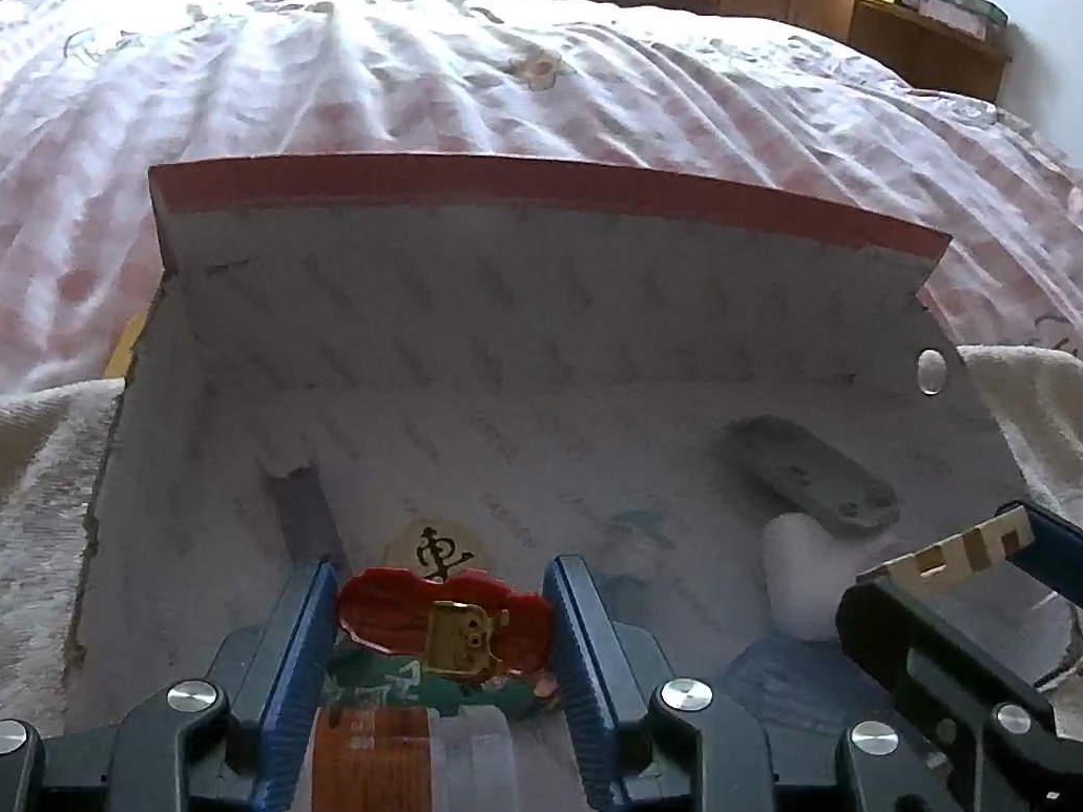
**Tell me the distance between the camera and the open red-rimmed cardboard box. Use millimeters. A rough figure will do. Answer in JSON.**
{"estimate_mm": 175}

**Depth estimate for the orange label, please. Use millimeters. A rough figure will do. Answer in JSON.**
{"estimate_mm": 109}

**Is it the gold clasp or the pink checked quilt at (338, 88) that's farther from the camera? Answer in JSON.**
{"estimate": "pink checked quilt"}

